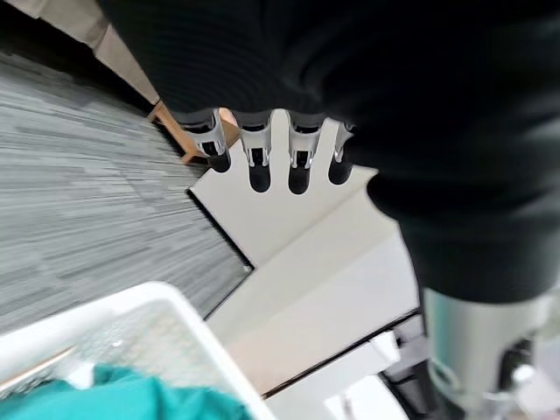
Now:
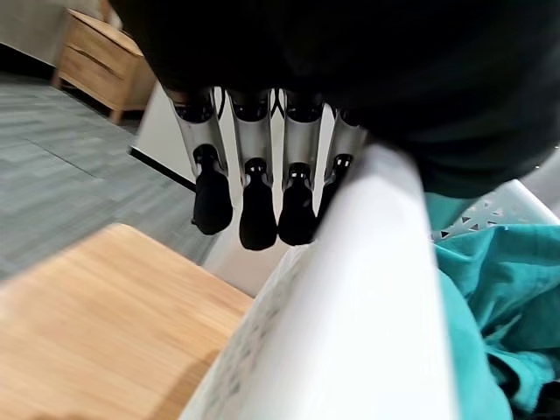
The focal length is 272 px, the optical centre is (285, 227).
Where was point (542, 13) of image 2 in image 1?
on the gripper
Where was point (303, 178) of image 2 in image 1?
moved
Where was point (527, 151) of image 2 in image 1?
on the gripper
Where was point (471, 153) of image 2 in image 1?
on the gripper
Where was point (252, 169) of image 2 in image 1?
moved
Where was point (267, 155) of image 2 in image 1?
moved
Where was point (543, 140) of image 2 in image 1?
on the gripper
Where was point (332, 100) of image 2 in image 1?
on the gripper
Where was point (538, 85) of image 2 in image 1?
on the gripper
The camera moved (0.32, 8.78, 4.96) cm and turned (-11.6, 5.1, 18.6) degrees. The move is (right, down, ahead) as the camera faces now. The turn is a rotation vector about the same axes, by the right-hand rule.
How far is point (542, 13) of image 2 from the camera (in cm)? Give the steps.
In image 1: it moves with the camera, so can't triangulate
Depth: about 4.5 cm
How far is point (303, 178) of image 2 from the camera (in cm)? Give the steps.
In image 1: it moved, so can't triangulate
Depth: about 13.4 cm
